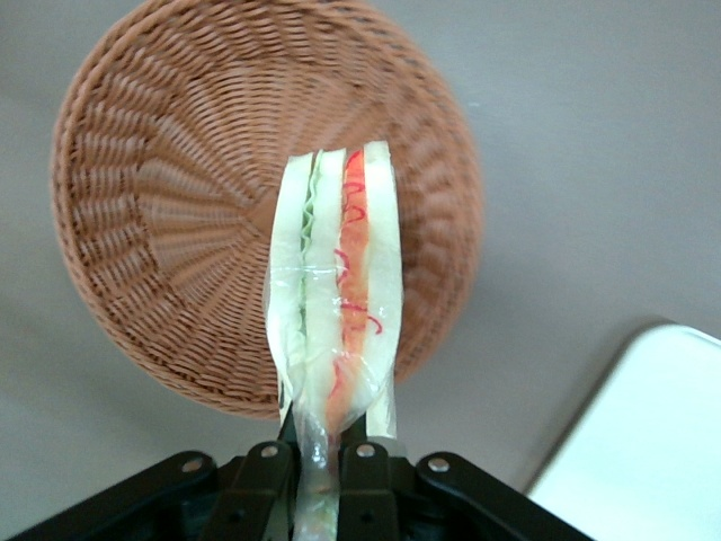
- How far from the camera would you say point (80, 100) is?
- 27.8 cm or so.
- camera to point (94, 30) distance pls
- Point (94, 30) sits about 31.7 cm away.
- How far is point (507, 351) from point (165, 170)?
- Best guess: 30.1 cm.
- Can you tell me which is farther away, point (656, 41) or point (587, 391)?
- Point (587, 391) is the more distant one.
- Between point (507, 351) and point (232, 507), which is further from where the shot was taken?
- Point (507, 351) sits farther back.
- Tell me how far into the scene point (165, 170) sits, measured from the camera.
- Maybe 32.8 cm.
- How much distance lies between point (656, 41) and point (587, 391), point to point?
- 25.6 cm or so.
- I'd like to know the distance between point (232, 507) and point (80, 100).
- Just about 29.2 cm.
